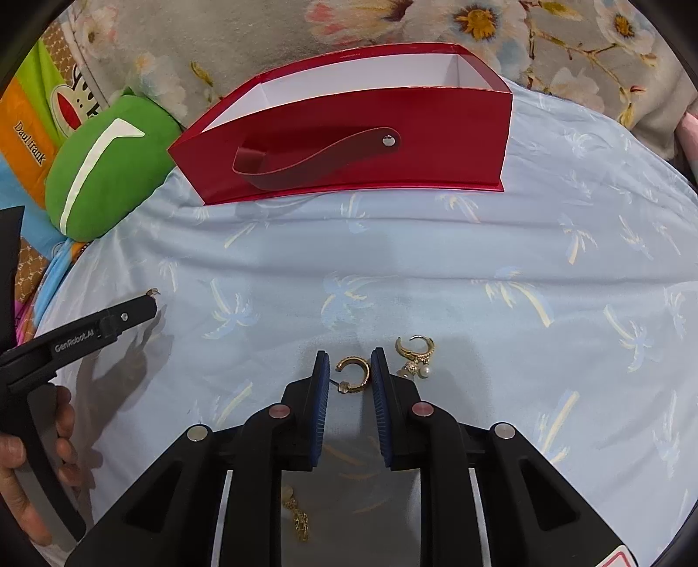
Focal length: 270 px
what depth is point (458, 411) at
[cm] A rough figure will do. 10 centimetres
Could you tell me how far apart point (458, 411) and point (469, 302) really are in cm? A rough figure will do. 6 centimetres
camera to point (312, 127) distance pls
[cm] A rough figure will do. 18 centimetres
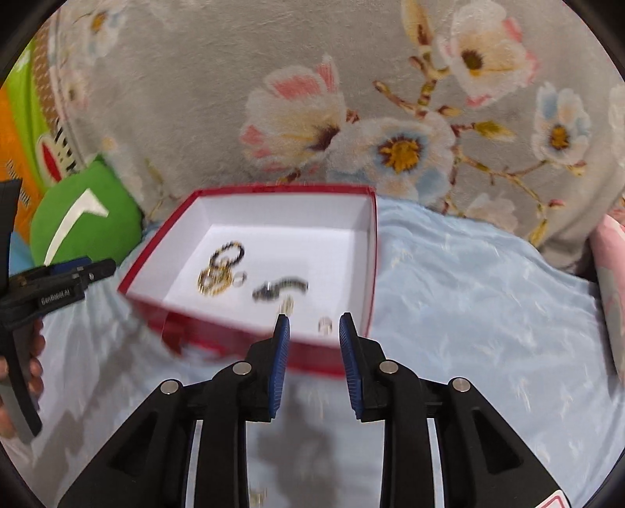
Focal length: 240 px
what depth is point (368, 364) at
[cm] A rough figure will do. 8 centimetres
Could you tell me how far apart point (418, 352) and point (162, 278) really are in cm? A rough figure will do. 39 centimetres
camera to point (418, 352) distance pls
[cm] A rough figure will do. 26 centimetres
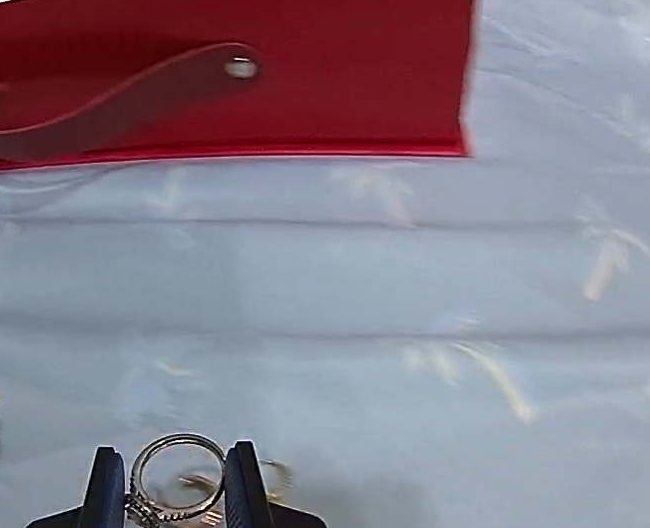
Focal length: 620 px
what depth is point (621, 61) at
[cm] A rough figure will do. 34 centimetres
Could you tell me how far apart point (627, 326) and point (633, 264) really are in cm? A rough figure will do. 4 centimetres
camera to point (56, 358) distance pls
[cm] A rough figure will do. 19 centimetres
